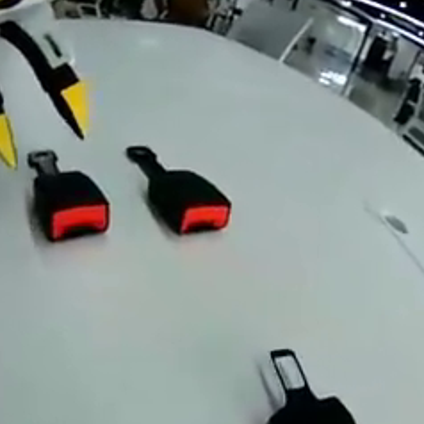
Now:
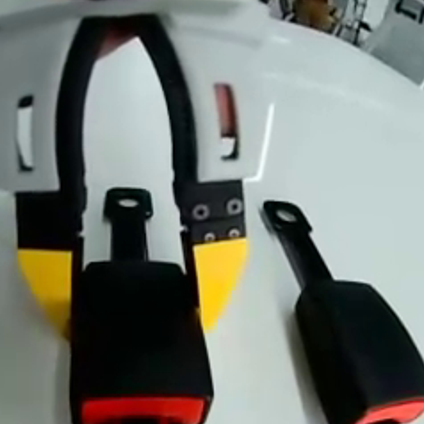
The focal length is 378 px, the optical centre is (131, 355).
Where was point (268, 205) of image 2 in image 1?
[129, 149]
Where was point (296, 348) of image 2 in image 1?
[151, 206]
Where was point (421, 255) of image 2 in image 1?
[239, 163]
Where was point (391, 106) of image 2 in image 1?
[239, 79]
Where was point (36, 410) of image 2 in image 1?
[17, 244]
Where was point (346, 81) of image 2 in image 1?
[201, 66]
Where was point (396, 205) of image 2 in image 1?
[223, 141]
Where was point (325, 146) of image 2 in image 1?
[171, 115]
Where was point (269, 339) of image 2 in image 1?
[134, 204]
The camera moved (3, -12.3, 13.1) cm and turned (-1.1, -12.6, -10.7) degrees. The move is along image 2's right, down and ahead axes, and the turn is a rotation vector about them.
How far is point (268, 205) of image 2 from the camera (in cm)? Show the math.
Match in image 1: (129, 149)
Lens distortion: too large to triangulate
Depth ≈ 21.9 cm
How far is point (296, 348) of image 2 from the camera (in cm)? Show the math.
Match in image 1: (151, 206)
Lens distortion: too large to triangulate
Depth ≈ 17.0 cm
